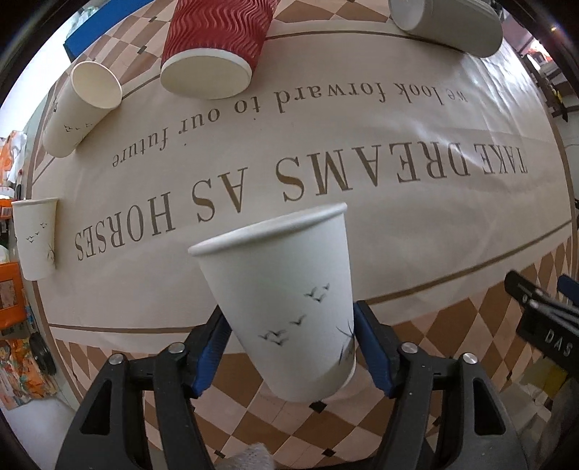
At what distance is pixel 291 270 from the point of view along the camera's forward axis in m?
0.072

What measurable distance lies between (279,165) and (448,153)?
13.2 cm

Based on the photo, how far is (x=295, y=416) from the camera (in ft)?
0.489

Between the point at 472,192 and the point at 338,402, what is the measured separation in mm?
204

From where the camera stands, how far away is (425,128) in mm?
131

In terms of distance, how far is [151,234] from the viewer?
146mm

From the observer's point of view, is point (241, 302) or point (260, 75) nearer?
point (241, 302)

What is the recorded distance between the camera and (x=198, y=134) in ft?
0.458

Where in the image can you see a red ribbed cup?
(216, 47)

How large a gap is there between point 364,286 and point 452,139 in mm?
141

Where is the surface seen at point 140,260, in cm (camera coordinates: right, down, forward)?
(-11.9, 1.2, 14.7)

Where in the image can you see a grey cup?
[449, 21]

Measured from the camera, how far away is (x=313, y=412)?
0.486 ft

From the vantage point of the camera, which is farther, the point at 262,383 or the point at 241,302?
the point at 262,383

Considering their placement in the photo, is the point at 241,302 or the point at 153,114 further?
the point at 153,114

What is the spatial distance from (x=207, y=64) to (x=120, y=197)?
0.130m

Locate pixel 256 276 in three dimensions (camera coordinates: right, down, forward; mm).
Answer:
(-11, 10, 71)

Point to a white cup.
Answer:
(77, 108)

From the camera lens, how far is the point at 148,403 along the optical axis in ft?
0.517

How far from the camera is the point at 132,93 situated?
0.457ft
